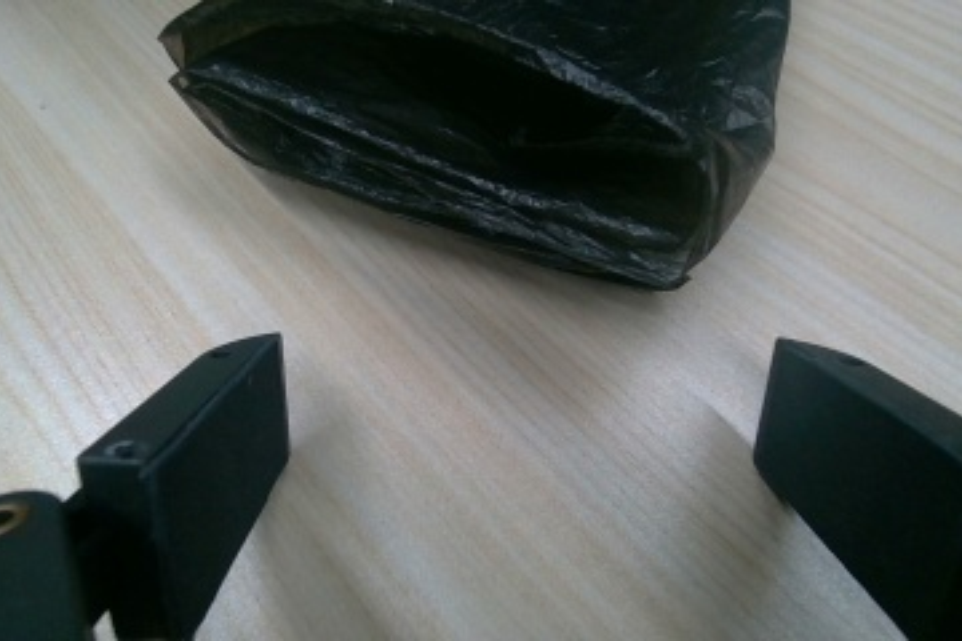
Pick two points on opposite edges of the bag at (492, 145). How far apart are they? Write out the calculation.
Real size: about 10.7 cm
Edge pixels: (228, 145), (773, 145)
Size in pixels = 773 - 228 = 545 px
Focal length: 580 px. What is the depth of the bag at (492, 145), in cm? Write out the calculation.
Depth = focal length * real size / size in pixels = 580 * 10.7 / 545 = 11.4 cm
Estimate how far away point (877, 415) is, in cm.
6.7
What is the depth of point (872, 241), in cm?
12.7
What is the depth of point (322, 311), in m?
0.118
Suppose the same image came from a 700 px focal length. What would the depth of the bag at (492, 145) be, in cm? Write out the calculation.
Depth = focal length * real size / size in pixels = 700 * 10.7 / 545 = 13.7 cm
